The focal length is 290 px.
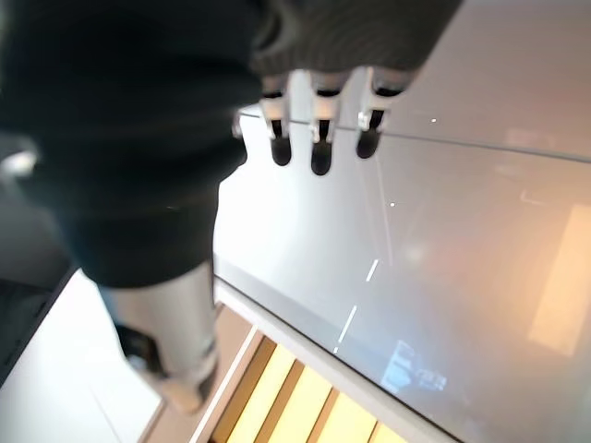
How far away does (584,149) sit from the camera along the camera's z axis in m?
0.34

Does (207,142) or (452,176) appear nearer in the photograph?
(207,142)

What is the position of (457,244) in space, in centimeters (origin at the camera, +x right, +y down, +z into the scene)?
(25.7, 1.2, 42.8)

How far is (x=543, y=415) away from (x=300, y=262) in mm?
370

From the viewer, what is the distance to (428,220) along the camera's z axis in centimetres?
43.6

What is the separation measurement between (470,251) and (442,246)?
3.6cm

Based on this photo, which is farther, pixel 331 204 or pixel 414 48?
pixel 331 204

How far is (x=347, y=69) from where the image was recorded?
8.4 centimetres

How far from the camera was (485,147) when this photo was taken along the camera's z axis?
389 mm

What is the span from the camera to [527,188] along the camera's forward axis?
38.6 centimetres

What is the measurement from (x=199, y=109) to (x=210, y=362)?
73mm

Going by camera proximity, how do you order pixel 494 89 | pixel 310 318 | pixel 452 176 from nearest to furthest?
pixel 494 89, pixel 452 176, pixel 310 318

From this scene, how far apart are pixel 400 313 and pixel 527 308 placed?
16.1cm

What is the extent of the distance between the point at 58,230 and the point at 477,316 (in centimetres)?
48.9

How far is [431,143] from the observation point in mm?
420

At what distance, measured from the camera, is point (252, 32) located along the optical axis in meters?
0.06

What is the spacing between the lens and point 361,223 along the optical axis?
47.2cm

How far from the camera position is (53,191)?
53 millimetres

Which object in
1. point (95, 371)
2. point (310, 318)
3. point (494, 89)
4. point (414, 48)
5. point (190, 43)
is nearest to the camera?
point (190, 43)

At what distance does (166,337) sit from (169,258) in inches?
0.96

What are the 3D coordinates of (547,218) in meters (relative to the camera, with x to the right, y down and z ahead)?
(0.352, -0.024, 0.387)

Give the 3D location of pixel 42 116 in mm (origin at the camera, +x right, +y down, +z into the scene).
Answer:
(-38, -19, 47)

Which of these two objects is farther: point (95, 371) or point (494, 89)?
point (95, 371)
